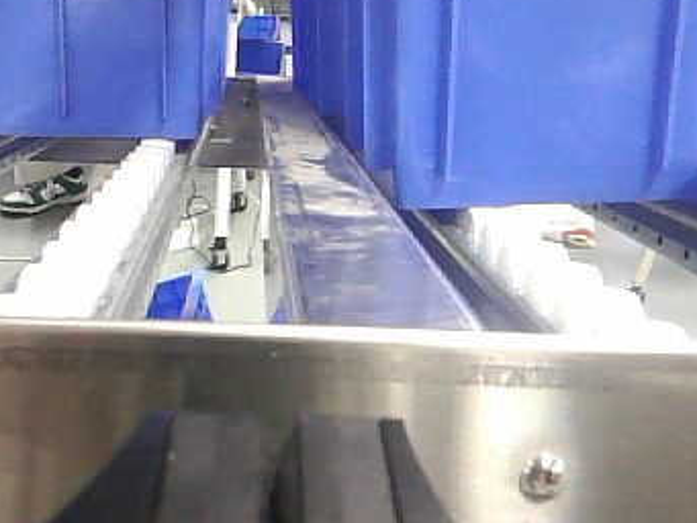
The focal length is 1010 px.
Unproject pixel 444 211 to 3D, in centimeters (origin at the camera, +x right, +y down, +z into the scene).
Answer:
(4.3, -2.3, 46.5)

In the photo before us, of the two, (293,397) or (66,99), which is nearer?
(293,397)

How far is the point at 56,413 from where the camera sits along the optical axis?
189 millimetres

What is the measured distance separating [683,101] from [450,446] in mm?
306

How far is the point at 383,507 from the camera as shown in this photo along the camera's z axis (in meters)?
0.094

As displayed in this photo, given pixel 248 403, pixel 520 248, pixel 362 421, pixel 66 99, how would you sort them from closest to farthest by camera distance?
pixel 362 421, pixel 248 403, pixel 520 248, pixel 66 99

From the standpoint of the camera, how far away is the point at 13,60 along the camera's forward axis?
64.7cm

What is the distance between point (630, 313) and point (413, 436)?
0.140m

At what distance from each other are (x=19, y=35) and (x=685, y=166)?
0.414 m

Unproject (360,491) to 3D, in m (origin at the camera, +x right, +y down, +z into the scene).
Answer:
(0.001, 0.022, 0.096)

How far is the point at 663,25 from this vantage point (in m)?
0.449

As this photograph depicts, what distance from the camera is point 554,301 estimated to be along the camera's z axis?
343mm

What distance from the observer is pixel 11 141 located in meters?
0.694

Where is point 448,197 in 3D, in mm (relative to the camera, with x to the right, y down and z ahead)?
(45, -29, 458)

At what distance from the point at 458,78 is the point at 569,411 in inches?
10.49

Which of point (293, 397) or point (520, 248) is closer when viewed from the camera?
point (293, 397)

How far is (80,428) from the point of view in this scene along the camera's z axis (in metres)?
0.190

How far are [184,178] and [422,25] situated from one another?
0.778ft

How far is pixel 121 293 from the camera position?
347mm

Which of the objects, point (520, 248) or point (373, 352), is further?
point (520, 248)

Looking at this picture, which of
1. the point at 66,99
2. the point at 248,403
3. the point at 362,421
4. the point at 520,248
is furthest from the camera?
the point at 66,99

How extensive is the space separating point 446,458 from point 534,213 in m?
0.270

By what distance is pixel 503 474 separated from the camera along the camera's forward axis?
20.2cm
